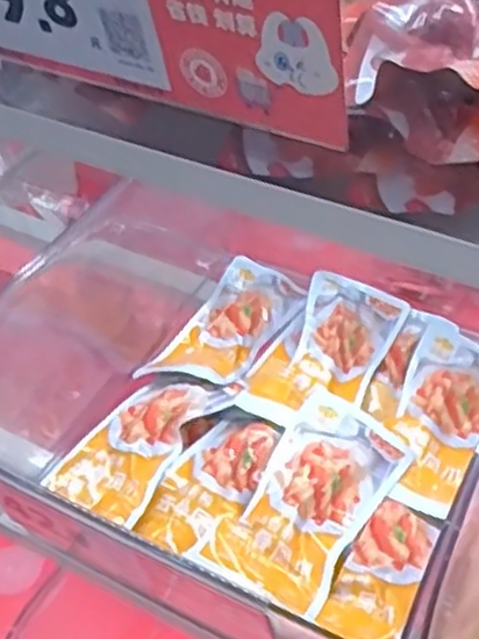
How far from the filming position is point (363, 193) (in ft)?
0.986

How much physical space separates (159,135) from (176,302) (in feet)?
0.941

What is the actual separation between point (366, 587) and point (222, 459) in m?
0.112

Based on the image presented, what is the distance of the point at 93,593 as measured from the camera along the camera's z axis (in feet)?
2.150

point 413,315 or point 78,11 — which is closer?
point 78,11

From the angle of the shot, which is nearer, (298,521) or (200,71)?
(200,71)

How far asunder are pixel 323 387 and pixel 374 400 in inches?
1.34

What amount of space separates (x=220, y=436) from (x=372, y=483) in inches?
3.93

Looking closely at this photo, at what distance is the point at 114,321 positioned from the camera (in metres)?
0.595

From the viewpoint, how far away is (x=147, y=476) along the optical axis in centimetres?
46.8

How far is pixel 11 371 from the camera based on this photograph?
53.1cm

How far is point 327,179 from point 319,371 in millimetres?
224

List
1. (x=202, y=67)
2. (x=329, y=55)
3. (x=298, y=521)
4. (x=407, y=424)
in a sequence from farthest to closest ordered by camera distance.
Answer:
(x=407, y=424), (x=298, y=521), (x=202, y=67), (x=329, y=55)

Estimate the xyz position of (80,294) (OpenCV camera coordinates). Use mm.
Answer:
(-116, -18, 607)

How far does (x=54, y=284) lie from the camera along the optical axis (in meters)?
0.611

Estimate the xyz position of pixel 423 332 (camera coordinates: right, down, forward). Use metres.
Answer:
(0.125, 0.009, 0.543)

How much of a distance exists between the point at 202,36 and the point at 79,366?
316 mm

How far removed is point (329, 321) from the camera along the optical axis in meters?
0.537

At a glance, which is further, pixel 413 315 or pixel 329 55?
pixel 413 315

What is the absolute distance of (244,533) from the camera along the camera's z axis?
431 millimetres

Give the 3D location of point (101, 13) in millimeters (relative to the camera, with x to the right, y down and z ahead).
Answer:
(-47, -106, 283)

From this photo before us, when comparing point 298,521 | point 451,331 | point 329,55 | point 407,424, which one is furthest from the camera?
point 451,331

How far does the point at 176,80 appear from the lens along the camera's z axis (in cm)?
28.9
